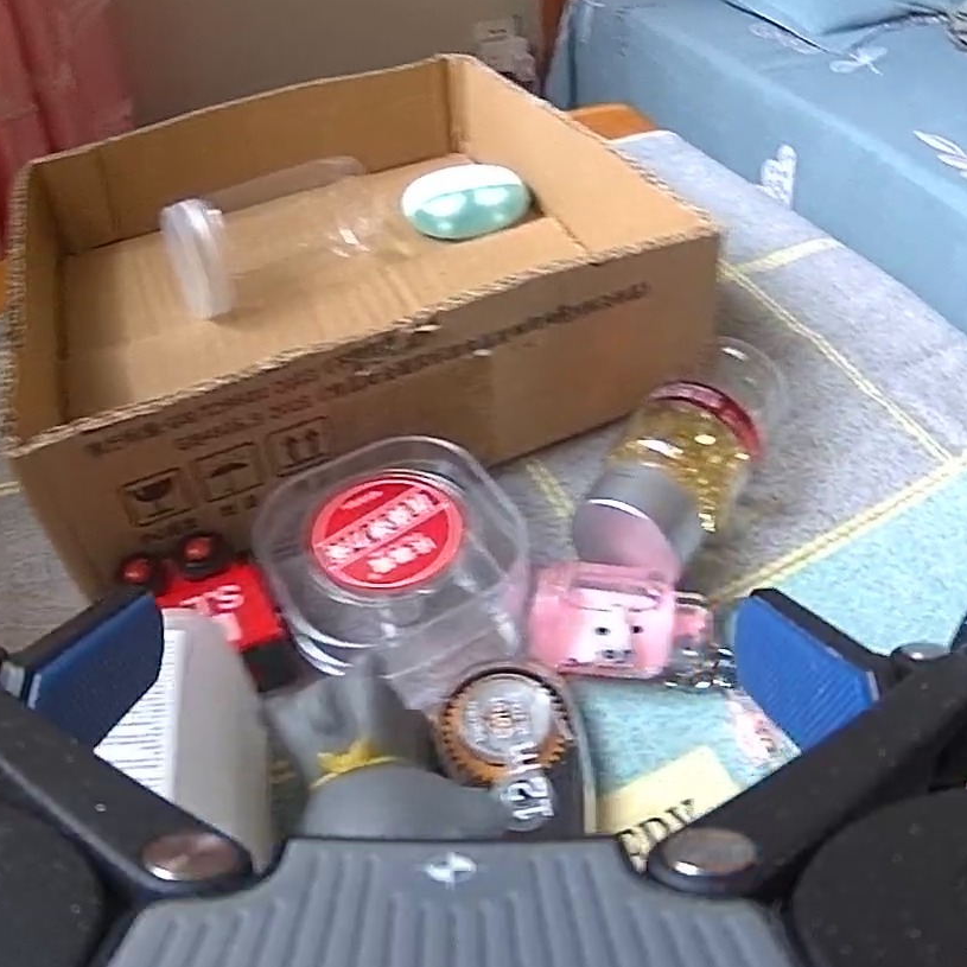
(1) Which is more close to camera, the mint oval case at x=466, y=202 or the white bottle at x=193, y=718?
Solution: the white bottle
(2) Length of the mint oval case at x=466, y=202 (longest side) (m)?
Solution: 0.062 m
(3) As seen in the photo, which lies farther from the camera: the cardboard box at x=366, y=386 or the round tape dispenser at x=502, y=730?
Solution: the cardboard box
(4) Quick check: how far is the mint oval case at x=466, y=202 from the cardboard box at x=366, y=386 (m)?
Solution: 0.172 m
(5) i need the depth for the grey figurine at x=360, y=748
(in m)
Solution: 0.203 m
